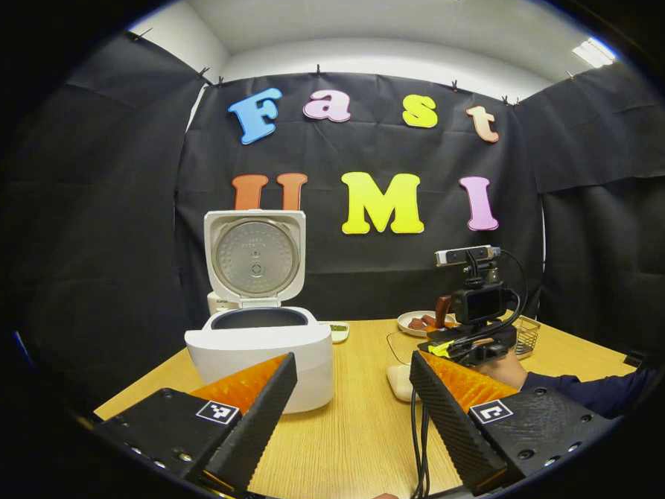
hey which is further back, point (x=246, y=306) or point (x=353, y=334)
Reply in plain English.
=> Of point (x=246, y=306) and point (x=353, y=334), the one with the larger depth is point (x=353, y=334).
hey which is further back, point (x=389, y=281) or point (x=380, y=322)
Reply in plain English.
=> Of point (x=389, y=281) and point (x=380, y=322), the one with the larger depth is point (x=389, y=281).
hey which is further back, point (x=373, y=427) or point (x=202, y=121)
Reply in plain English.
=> Of point (x=373, y=427) and point (x=202, y=121), the one with the larger depth is point (x=202, y=121).
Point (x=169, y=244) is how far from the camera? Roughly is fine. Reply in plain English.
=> As far as I can tell, point (x=169, y=244) is 31 inches from the camera.
